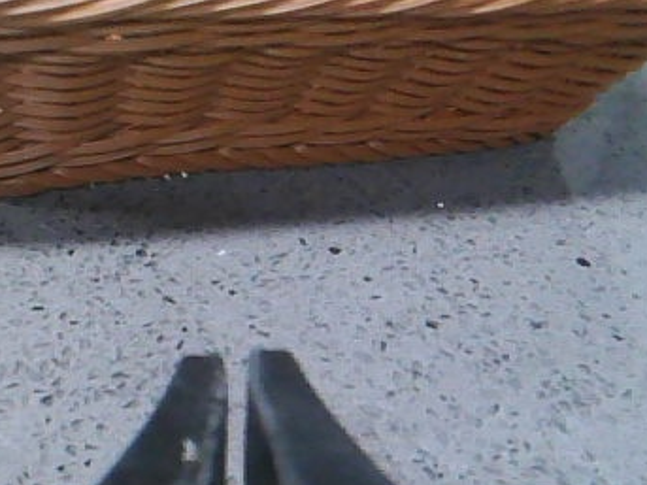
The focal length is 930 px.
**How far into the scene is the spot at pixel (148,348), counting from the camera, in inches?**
Somewhere near 7.7 inches.

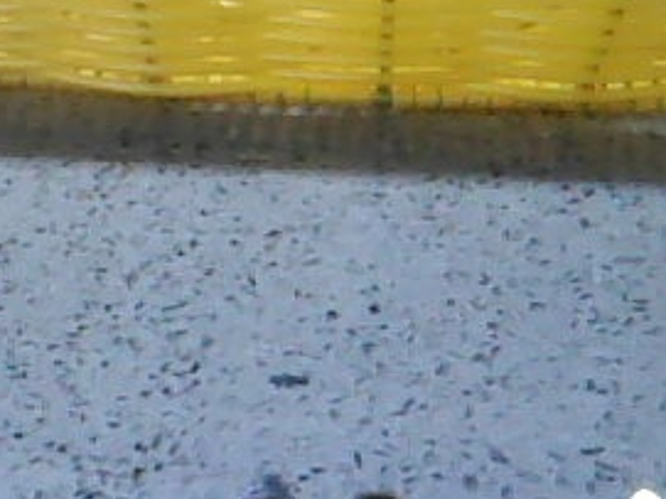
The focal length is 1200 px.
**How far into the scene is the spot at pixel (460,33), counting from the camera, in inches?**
Somewhere near 8.9 inches.

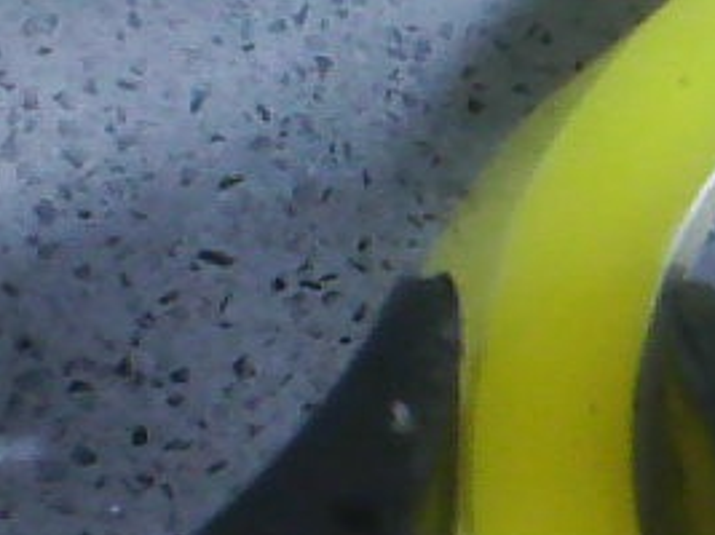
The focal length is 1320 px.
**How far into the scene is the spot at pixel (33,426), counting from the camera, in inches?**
Somewhere near 6.2 inches.

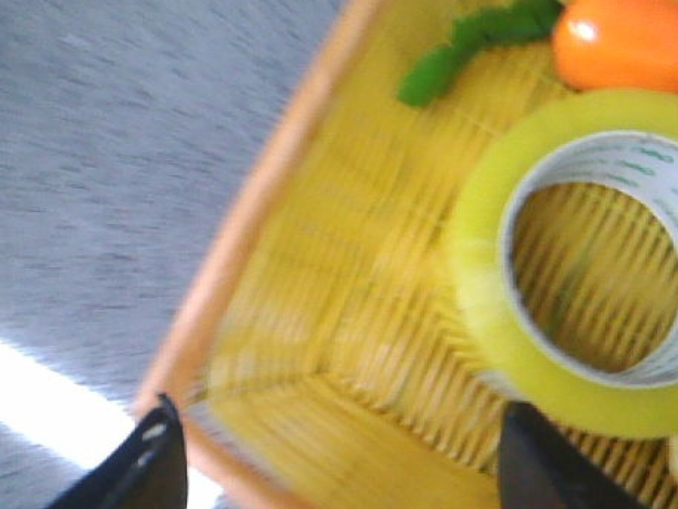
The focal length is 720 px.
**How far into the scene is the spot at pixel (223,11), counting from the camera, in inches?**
Somewhere near 12.4 inches.

